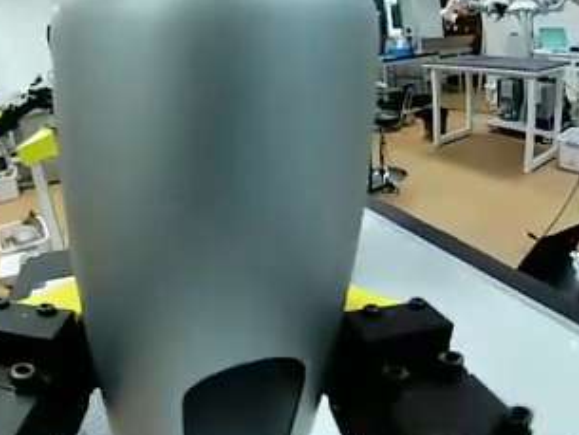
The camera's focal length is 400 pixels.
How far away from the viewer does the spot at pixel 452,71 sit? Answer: 288.4cm
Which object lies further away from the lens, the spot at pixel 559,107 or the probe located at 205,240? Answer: The spot at pixel 559,107
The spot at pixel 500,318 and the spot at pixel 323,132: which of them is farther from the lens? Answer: The spot at pixel 500,318
